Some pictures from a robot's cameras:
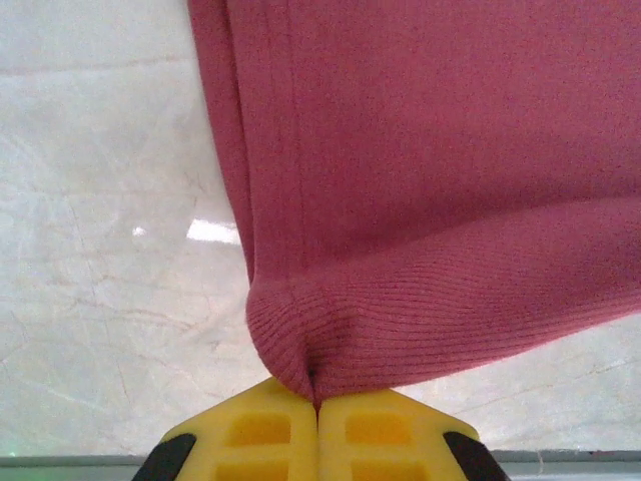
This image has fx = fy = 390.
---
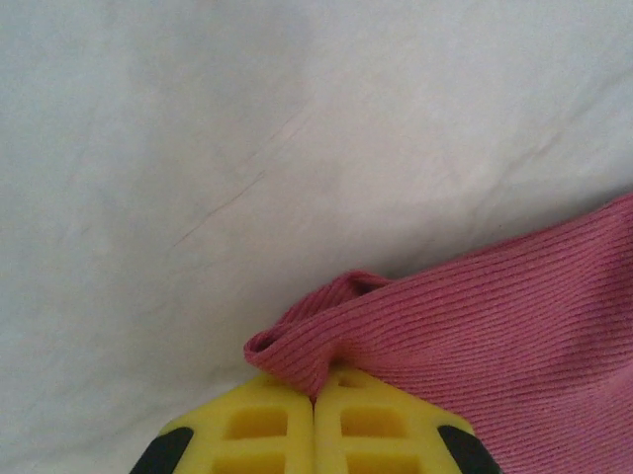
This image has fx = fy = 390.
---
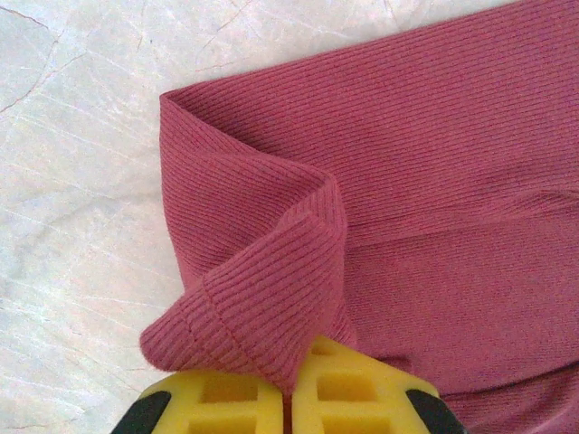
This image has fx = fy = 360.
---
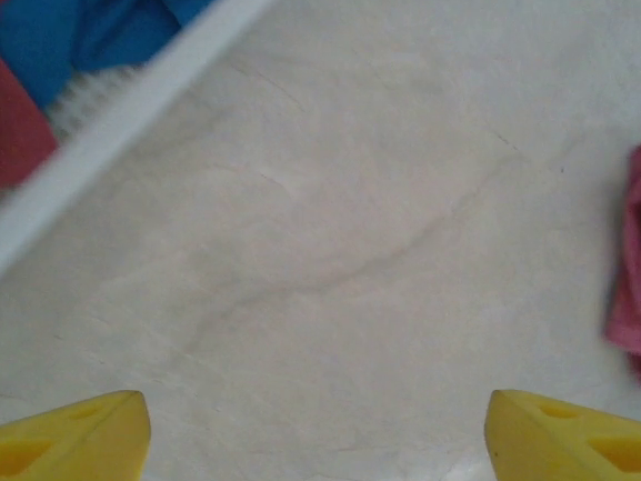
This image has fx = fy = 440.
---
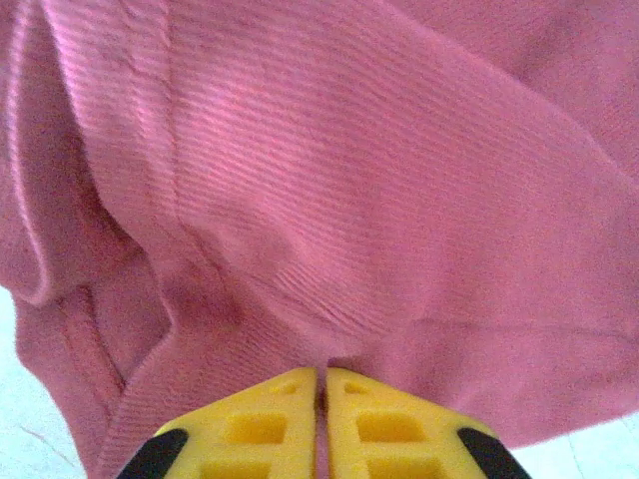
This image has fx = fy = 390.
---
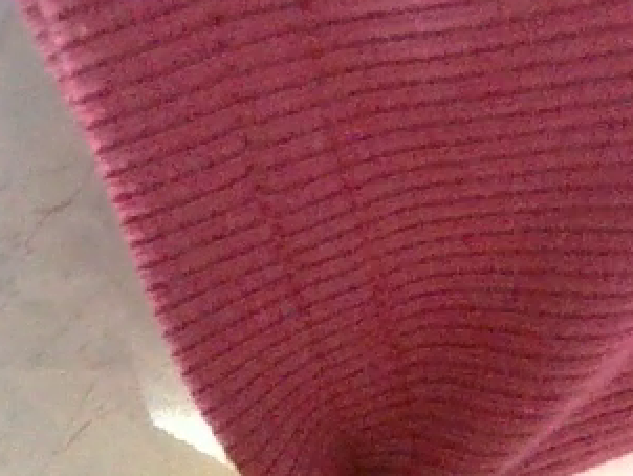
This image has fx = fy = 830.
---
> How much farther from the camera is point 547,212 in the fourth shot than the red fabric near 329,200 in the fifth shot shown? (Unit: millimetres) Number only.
234
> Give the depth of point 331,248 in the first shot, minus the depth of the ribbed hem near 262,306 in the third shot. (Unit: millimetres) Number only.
75
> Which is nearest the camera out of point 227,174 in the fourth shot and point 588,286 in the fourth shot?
point 227,174 in the fourth shot
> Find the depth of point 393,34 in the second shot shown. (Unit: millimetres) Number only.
70
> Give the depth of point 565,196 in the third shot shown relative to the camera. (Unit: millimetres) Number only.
135
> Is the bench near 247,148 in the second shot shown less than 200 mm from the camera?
yes
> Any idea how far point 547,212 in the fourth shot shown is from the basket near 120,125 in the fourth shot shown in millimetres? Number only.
286
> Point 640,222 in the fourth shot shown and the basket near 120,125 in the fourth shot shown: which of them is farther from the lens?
point 640,222 in the fourth shot shown
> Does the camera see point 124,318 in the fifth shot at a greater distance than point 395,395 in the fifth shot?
yes
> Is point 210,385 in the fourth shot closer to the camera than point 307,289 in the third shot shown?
no
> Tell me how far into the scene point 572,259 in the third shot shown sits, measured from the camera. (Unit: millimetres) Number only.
149
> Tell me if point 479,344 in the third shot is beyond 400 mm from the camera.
no
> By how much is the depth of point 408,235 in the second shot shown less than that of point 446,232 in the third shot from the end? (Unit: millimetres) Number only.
209
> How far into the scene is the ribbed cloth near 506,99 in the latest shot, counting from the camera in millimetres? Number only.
62
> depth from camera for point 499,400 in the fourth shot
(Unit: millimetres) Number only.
88
